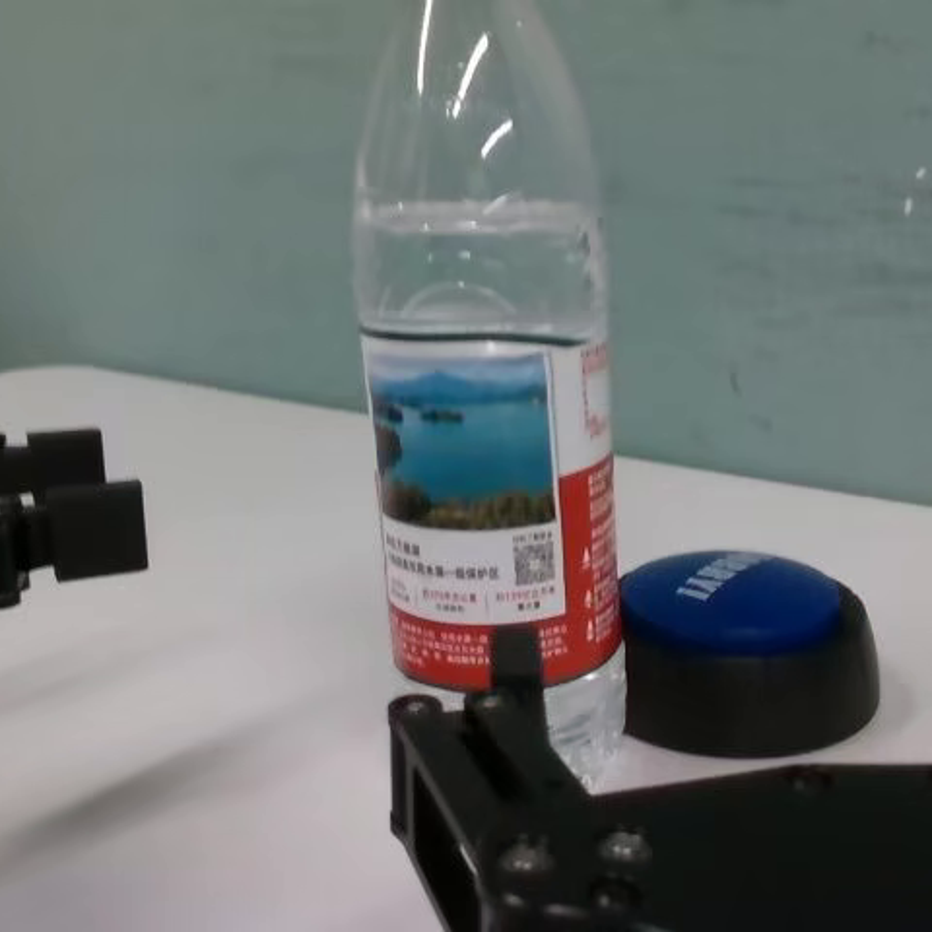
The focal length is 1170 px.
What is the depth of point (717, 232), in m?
0.56
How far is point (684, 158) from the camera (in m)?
0.56
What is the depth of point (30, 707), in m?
0.39
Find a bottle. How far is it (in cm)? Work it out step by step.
Location: (480, 270)
Edges: (369, 398), (609, 387)
Size in pixels = sqrt((609 - 369)^2 + (398 - 387)^2) = 240 px
Physical size ≈ 6.0 cm
Distance from the camera = focal length * physical size / size in pixels = 1170 * 6.0 / 240 = 29.2 cm
